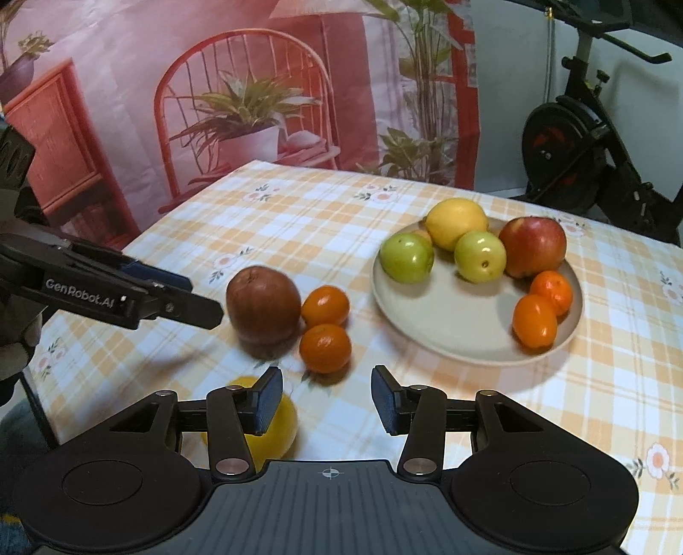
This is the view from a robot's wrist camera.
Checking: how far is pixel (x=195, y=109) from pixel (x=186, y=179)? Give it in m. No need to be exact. About 0.16 metres apart.
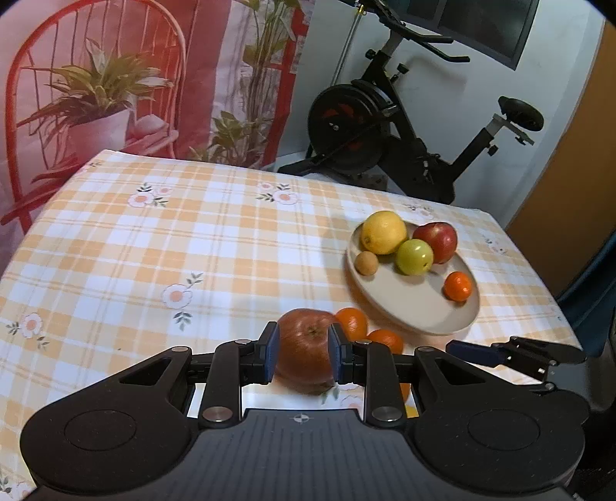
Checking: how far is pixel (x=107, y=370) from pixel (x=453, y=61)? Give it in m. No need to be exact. About 1.58 metres apart.
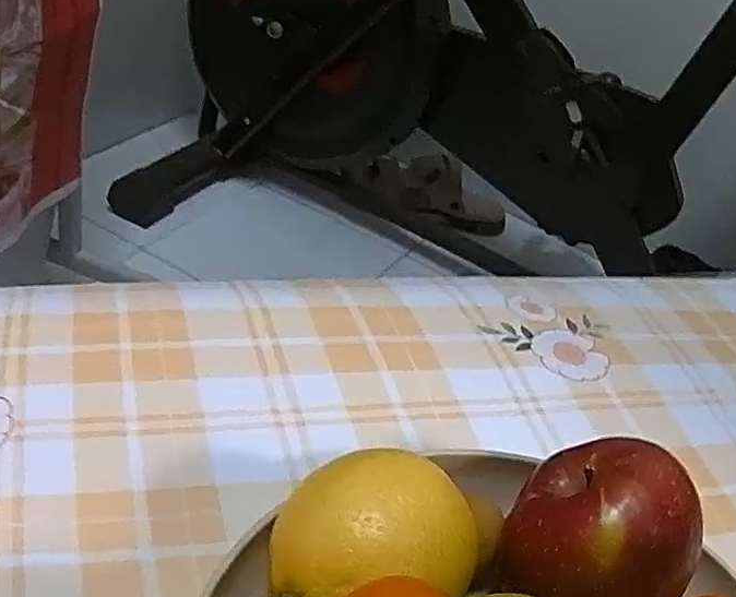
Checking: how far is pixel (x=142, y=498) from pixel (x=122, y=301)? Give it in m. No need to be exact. About 0.11 metres apart.
